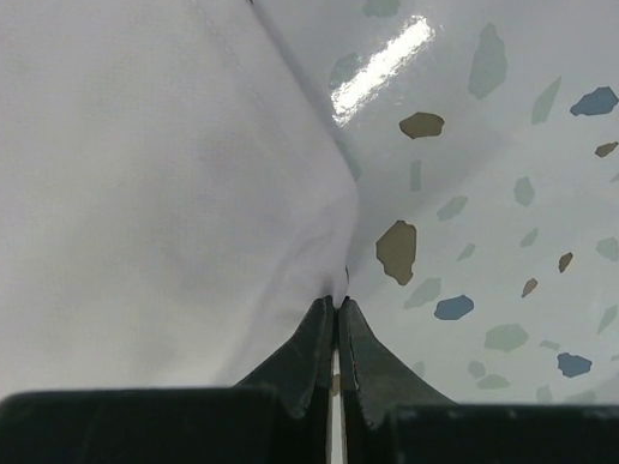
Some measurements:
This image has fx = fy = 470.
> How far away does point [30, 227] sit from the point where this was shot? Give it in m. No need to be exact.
Approx. 0.15 metres
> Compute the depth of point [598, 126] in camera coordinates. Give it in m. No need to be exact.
Approx. 0.15 metres
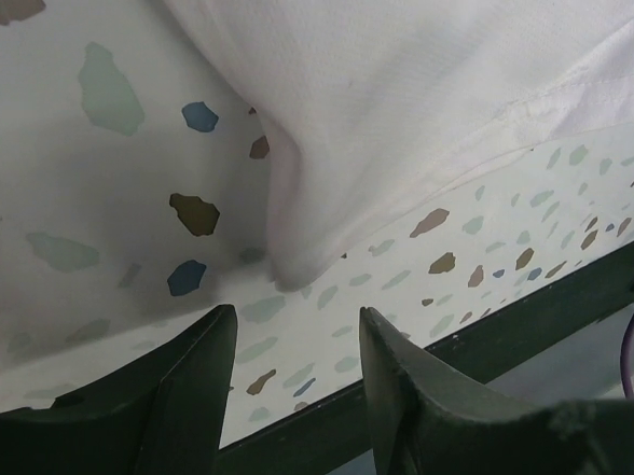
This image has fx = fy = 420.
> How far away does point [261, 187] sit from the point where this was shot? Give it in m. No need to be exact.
Approx. 0.13 metres
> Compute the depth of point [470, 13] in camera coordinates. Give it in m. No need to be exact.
Approx. 0.13 metres
